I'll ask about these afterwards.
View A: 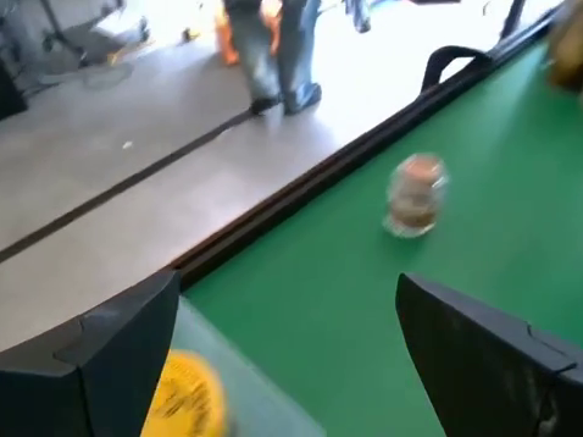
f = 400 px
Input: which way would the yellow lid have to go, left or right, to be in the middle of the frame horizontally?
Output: Right.
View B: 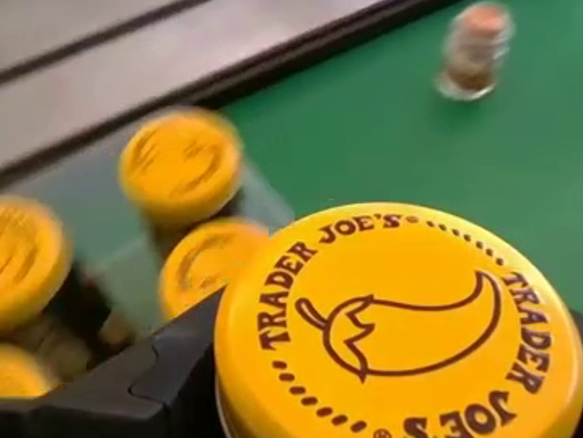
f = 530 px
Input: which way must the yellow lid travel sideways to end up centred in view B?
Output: Left.
